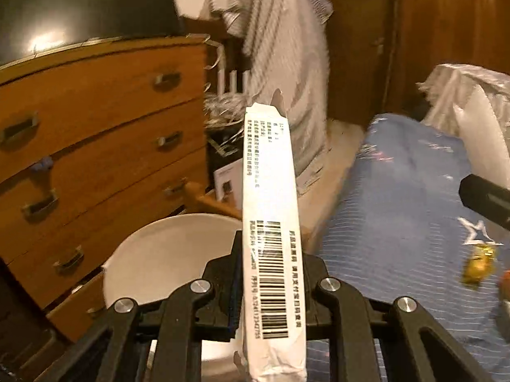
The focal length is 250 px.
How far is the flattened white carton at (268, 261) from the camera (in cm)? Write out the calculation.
Actual size ~ 1.7 cm
Opposite edges: (242, 263), (302, 259)
Apparent size = sqrt((302 - 242)**2 + (263 - 259)**2) = 60 px
Depth = focal length * actual size / apparent size = 250 * 1.7 / 60 = 7.1 cm
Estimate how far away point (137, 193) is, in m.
0.632
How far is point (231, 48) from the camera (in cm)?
124.4
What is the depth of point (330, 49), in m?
2.234
